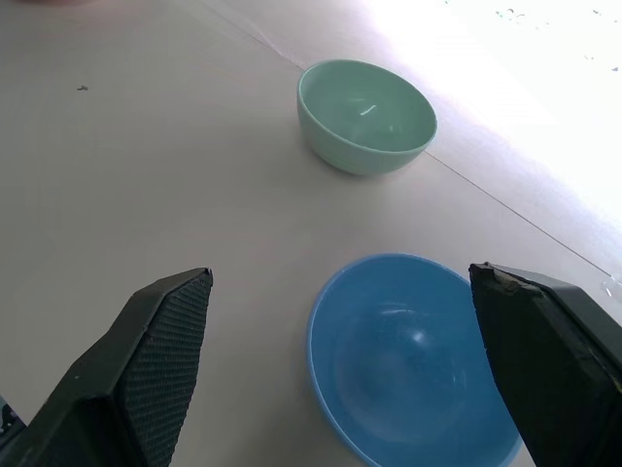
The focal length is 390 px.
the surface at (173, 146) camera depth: 32 cm
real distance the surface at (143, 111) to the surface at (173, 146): 5 cm
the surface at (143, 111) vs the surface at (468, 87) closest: the surface at (143, 111)
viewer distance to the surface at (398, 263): 24 cm
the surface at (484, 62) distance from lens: 54 cm
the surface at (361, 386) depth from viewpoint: 23 cm
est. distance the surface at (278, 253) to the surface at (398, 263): 9 cm
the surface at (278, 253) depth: 29 cm
